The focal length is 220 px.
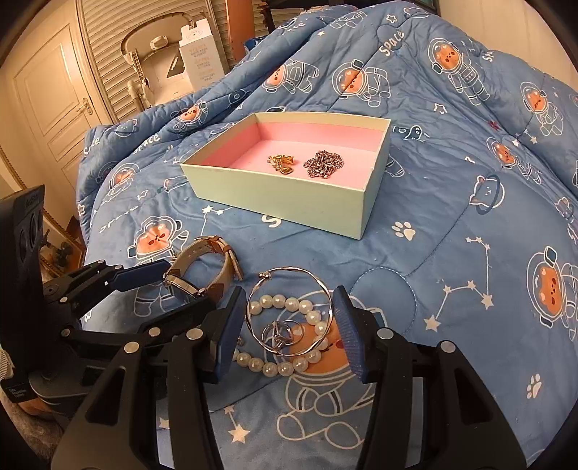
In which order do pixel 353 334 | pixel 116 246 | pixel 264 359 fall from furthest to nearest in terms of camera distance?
pixel 116 246, pixel 264 359, pixel 353 334

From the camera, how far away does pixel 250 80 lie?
379 millimetres

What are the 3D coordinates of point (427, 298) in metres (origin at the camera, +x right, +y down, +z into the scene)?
(0.100, 0.047, 0.132)

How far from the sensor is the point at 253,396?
0.357ft

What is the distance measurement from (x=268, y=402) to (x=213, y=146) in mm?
271

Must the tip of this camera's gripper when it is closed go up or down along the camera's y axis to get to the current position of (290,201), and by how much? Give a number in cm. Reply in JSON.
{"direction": "up", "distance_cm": 6.2}

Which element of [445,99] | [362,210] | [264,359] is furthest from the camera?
[445,99]

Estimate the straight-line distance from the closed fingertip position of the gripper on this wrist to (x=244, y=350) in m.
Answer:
0.052

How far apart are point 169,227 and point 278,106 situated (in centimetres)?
31.5

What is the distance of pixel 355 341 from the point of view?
0.078 metres

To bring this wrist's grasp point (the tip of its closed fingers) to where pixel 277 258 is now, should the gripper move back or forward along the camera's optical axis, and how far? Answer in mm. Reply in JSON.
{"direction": "forward", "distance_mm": 44}

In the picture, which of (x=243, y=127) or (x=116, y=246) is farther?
(x=243, y=127)

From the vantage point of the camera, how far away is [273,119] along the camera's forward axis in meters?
0.292

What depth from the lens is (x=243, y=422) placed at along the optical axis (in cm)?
9.6

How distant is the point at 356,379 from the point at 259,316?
77mm

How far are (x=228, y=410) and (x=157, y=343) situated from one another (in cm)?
7.3

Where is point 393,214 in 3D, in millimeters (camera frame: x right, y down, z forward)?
(95, -17, 185)

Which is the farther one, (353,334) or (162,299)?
(162,299)

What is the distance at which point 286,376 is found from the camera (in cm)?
11.6

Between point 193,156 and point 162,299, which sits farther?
point 193,156

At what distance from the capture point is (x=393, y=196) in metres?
0.200

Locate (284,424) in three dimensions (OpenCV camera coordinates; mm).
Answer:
(-3, 110, 93)

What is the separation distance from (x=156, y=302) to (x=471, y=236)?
0.285 metres

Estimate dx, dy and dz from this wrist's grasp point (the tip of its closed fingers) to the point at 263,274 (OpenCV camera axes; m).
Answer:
(-0.020, -0.006, 0.037)

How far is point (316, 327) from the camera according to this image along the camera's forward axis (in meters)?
0.135

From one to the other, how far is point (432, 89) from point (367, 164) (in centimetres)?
24.2

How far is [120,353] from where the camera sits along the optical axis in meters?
0.056
